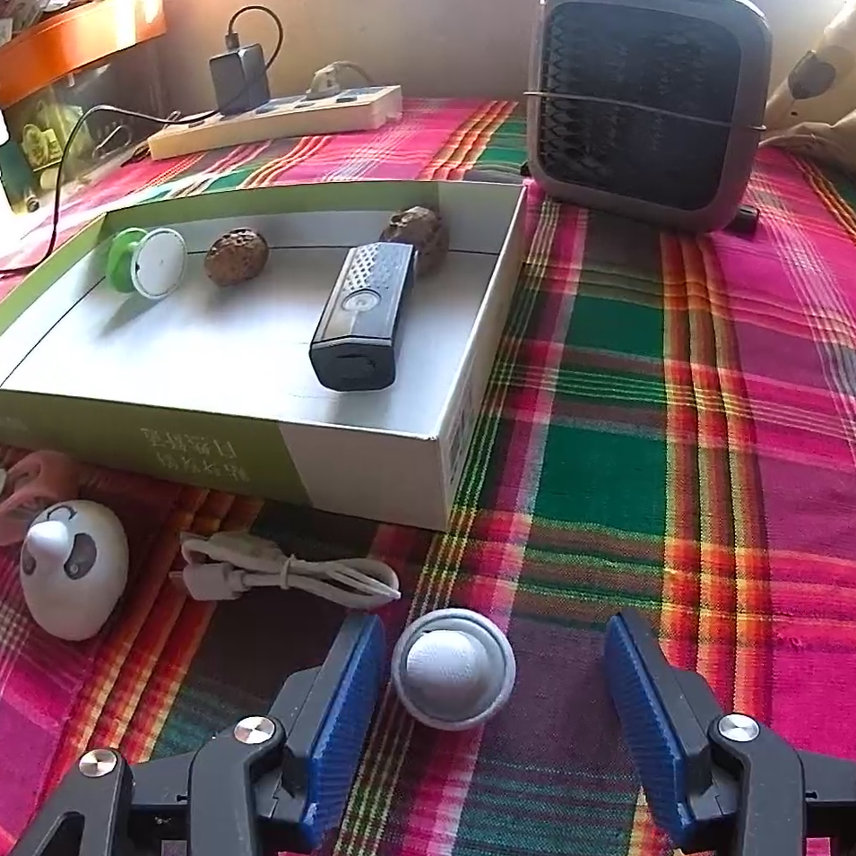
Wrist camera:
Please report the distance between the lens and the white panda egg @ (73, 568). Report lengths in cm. About 11.7 cm.
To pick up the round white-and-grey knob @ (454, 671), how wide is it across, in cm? About 2.5 cm.
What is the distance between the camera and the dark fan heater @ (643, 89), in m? About 0.199 m.
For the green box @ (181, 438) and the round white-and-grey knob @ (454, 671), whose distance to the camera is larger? The green box.
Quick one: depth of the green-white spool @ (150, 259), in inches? About 8.1 in.
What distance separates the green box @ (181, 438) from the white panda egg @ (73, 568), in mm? About 48 mm.
